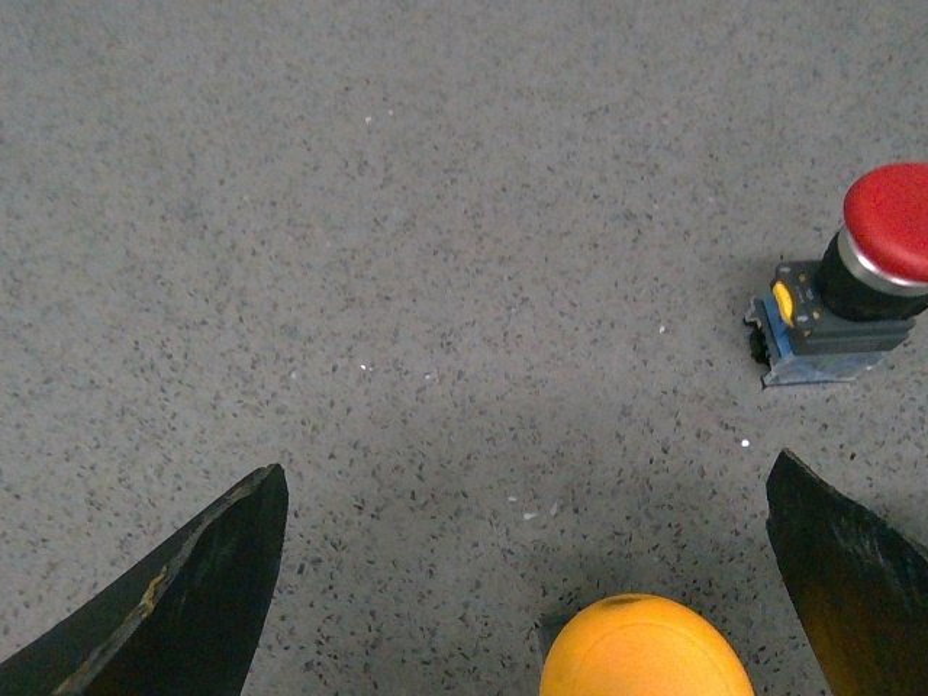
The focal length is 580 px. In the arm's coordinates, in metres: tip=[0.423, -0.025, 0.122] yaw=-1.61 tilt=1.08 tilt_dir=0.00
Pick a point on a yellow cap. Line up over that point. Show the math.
Yellow cap: pixel (645, 650)
Spot straight below the gripper: (502, 581)
Offset right in the picture ≈ 0.023 m
Offset up in the picture ≈ -0.025 m
Picture right, in the arm's axes = (cos(yaw), sin(yaw)) = (cos(-1.61), sin(-1.61)) = (-0.039, -0.999)
Picture up, in the arm's axes = (-sin(yaw), cos(yaw)) = (0.999, -0.039)
Move = offset right × picture right + offset up × picture up = 0.023 × (-0.039, -0.999) + (-0.025) × (0.999, -0.039) = (-0.026, -0.022) m
Goal = tip + move = (0.423, -0.025) + (-0.026, -0.022) = (0.397, -0.047) m
Length of the move = √((-0.026)² + (-0.022)²) = 0.034 m
Already lined up (within 0.02 m)? 0.034 ≥ 0.02, so no
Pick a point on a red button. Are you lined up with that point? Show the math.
Red button: pixel (882, 231)
Spot straight below the gripper: (502, 581)
Offset right in the picture ≈ 0.095 m
Offset up in the picture ≈ 0.070 m
Picture right, in the arm's axes = (cos(yaw), sin(yaw)) = (cos(-1.61), sin(-1.61)) = (-0.039, -0.999)
Picture up, in the arm's axes = (-sin(yaw), cos(yaw)) = (0.999, -0.039)
Move = offset right × picture right + offset up × picture up = 0.095 × (-0.039, -0.999) + 0.070 × (0.999, -0.039) = (0.066, -0.098) m
Goal = tip + move = (0.423, -0.025) + (0.066, -0.098) = (0.489, -0.123) m
Length of the move = √(0.066² + (-0.098)²) = 0.118 m
Lined up (within 0.02 m)? 0.118 ≥ 0.02, so no
